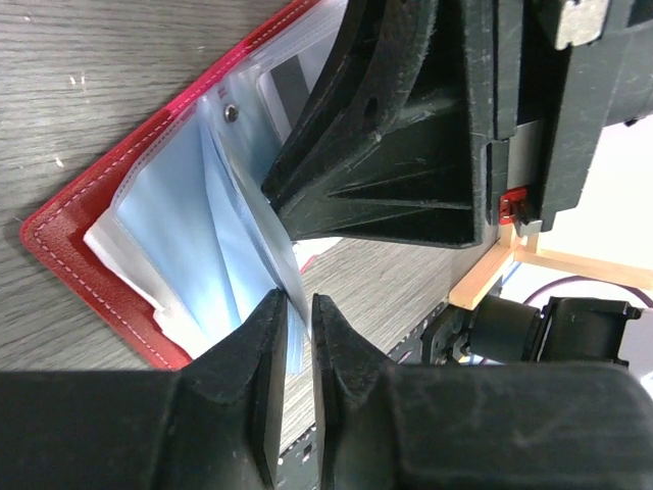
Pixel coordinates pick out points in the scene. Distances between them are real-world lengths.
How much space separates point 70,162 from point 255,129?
0.223ft

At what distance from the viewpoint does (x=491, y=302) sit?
1.449 feet

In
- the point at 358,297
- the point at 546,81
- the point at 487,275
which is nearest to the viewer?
the point at 546,81

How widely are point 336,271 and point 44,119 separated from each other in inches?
6.45

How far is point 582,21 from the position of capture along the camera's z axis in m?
0.076

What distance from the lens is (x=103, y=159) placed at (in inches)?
4.98

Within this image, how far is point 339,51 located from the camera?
136 mm

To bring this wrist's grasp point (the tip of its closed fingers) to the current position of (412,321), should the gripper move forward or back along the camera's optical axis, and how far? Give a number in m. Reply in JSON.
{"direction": "forward", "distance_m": 0.208}

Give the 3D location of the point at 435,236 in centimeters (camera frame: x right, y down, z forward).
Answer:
(3.8, -0.3, 15.5)

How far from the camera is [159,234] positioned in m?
0.141

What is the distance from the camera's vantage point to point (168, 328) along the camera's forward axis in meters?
0.156

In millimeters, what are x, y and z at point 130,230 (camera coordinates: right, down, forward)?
(-61, -5, 134)

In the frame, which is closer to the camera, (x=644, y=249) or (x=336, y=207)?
(x=336, y=207)

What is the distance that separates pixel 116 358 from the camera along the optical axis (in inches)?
5.74

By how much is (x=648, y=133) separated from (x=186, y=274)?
25.09 inches

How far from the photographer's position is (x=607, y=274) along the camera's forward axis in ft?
1.483

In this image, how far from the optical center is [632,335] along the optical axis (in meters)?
0.348

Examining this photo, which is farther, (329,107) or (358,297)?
(358,297)

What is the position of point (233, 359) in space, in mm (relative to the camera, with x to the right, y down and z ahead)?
(-18, 22, 85)

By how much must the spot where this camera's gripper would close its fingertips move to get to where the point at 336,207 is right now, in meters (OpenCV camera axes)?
(0.013, -0.032, 0.005)

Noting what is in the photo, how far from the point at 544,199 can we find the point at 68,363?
0.149 meters

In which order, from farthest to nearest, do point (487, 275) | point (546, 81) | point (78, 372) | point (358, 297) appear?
point (487, 275)
point (358, 297)
point (546, 81)
point (78, 372)

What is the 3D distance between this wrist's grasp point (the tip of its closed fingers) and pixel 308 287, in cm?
8.0

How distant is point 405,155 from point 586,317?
32.7 cm

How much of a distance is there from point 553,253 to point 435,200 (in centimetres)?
40.3

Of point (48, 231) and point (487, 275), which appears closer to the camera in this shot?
point (48, 231)

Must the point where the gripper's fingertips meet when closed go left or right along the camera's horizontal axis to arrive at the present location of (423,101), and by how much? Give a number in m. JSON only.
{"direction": "right", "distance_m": 0.032}
